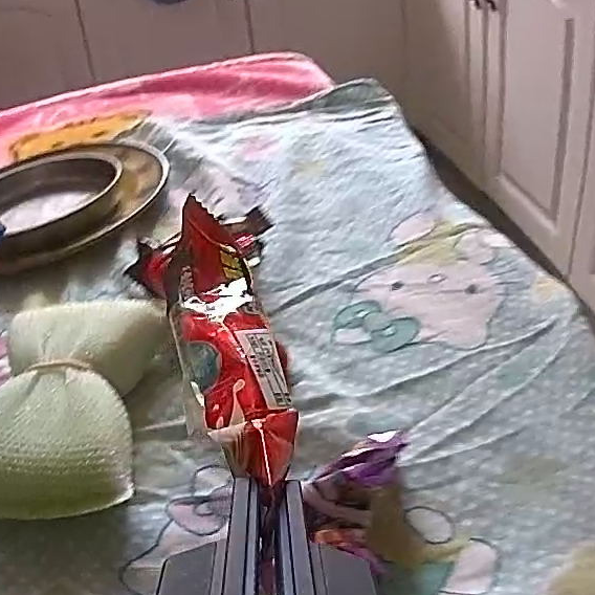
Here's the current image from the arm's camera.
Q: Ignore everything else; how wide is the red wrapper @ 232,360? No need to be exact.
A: Maybe 2 cm.
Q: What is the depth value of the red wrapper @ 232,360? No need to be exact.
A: 15 cm or so.
